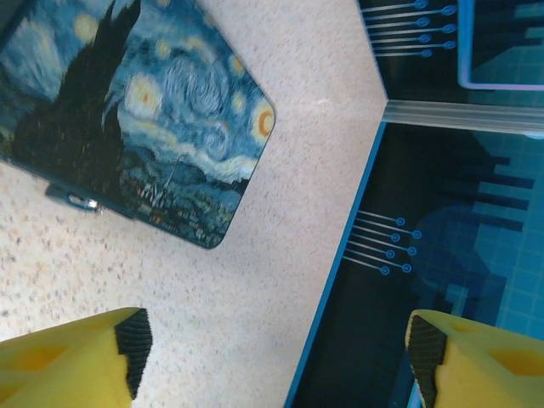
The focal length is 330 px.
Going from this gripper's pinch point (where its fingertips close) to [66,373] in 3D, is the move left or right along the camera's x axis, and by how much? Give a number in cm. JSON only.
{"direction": "left", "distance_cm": 3.8}

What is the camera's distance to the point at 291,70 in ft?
1.357

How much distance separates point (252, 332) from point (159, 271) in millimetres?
220

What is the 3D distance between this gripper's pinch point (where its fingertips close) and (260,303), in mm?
398

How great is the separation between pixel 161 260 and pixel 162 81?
0.587ft

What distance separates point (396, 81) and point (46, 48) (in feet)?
2.285

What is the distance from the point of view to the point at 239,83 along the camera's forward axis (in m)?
0.233

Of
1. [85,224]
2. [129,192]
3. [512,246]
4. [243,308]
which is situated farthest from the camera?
[512,246]

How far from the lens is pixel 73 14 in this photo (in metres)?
0.142

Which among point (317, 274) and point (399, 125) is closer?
point (317, 274)

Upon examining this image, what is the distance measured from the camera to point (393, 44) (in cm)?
60.4

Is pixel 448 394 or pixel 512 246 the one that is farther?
pixel 512 246

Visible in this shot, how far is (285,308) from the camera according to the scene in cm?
54.5

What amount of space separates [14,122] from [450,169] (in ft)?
2.429

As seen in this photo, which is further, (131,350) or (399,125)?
(399,125)

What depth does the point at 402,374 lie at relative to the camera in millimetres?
617

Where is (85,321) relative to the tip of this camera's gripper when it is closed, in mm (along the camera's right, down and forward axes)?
(-47, -5, -13)

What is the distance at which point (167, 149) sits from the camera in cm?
19.7

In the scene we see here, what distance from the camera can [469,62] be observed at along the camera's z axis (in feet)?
1.908

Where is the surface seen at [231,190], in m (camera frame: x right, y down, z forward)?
(-0.031, -0.010, 0.254)

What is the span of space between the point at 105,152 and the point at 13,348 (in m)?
0.119

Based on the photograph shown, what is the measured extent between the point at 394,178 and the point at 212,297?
0.528 metres

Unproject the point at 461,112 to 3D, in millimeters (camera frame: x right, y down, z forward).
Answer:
(402, -192, 693)

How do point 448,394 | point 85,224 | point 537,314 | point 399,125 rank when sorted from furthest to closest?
point 399,125
point 537,314
point 85,224
point 448,394

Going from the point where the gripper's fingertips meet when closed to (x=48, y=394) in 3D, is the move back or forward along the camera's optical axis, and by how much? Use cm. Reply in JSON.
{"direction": "back", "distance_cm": 3.9}

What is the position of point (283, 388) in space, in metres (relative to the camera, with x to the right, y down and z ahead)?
(0.021, 0.343, 0.610)

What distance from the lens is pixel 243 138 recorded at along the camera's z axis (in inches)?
9.90
